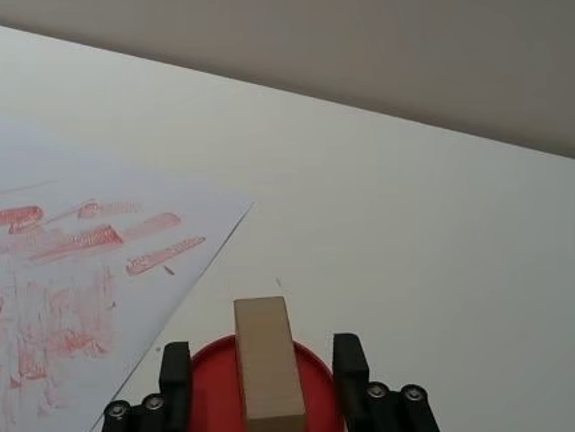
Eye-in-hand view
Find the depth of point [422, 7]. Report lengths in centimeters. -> 33.5 cm
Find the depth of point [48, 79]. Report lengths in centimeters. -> 36.3 cm
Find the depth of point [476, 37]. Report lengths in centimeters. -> 33.7 cm
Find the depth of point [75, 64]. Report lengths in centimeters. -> 38.0 cm
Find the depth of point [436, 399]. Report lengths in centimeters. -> 20.6 cm
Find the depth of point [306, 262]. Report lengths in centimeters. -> 25.4 cm
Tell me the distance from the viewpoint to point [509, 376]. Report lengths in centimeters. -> 21.7 cm
